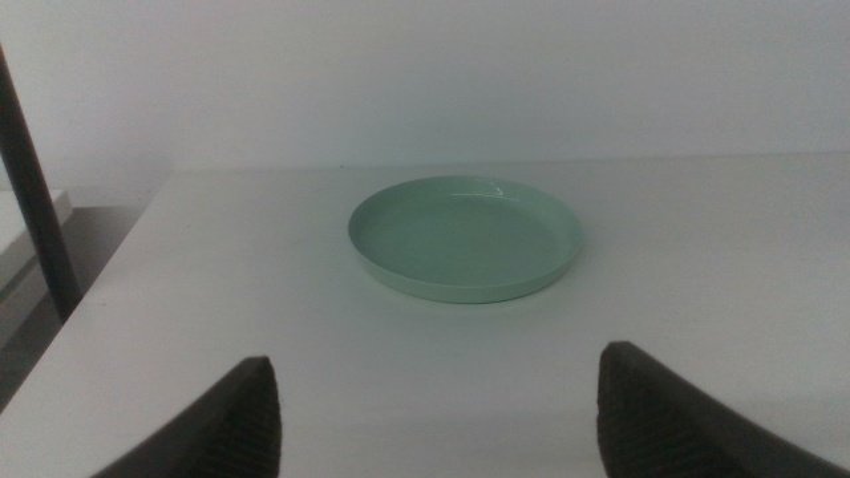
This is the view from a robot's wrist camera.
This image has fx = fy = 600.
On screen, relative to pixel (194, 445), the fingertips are higher.
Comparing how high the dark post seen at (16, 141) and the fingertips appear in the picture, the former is higher.
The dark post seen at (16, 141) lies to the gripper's left.
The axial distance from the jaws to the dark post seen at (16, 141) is 28.8 centimetres.
